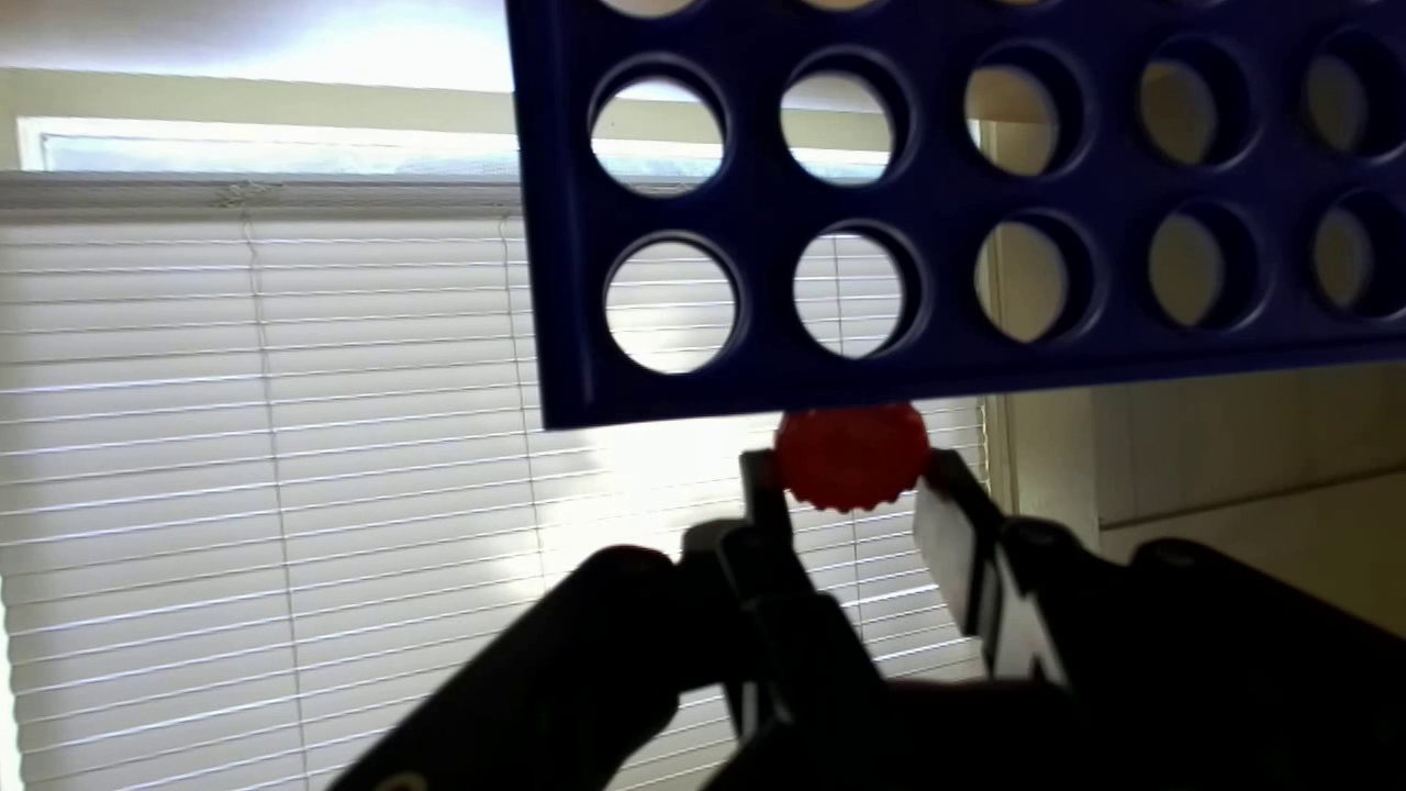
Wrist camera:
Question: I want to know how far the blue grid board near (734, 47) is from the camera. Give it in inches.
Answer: 5.8 inches.

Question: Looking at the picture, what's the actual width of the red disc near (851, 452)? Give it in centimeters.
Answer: 2.0 centimeters.

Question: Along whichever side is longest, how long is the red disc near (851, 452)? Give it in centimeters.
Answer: 3.0 centimeters.

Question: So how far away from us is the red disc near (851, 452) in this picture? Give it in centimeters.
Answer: 15.7 centimeters.

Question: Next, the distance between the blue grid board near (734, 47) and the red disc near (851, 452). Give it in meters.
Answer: 0.079 meters.

